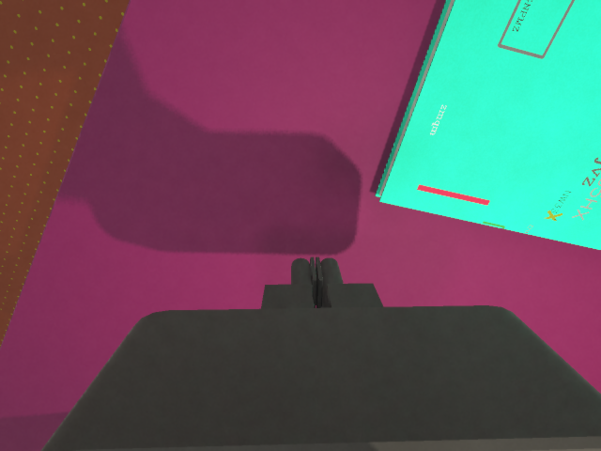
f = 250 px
Query: Which lies at the greater depth: the spot at (84, 356) or the spot at (125, 104)?
a. the spot at (84, 356)
b. the spot at (125, 104)
Result: a
Query: How far is the spot at (26, 252) from me, looking through this camera?
a. 51.2 centimetres
b. 91.8 centimetres
Result: b
Query: Is the spot at (15, 276) nearer to the camera than the spot at (345, 187), or the other way round?
a. the spot at (345, 187)
b. the spot at (15, 276)
Result: a
Query: What's the distance from my viewpoint to the spot at (398, 117)?
a. 27.4 centimetres
b. 14.0 centimetres
Result: b
Query: The spot at (599, 67): more than 30 centimetres from the lens or not?
a. Yes
b. No
Result: b
Query: what's the real distance the spot at (84, 356) to the spot at (599, 67)
a. 87.5 centimetres
b. 41.8 centimetres
Result: b
Query: Next, the distance between the spot at (26, 252) and the spot at (15, 276).
a. 15.1 centimetres
b. 7.7 centimetres
c. 29.5 centimetres
Result: a
